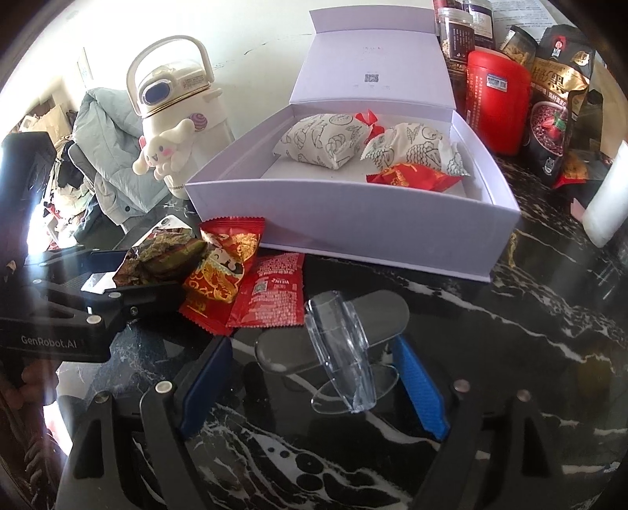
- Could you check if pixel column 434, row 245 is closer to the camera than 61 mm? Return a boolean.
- False
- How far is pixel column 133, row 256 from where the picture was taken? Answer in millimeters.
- I'd estimate 120 mm.
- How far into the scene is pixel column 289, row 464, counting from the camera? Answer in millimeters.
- Approximately 90 mm.
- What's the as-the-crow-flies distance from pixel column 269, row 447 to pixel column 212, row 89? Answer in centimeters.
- I'd say 30.1 cm.
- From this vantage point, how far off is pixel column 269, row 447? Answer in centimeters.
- I'd say 9.7 cm.
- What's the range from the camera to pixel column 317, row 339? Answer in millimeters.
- Estimated at 105 mm.
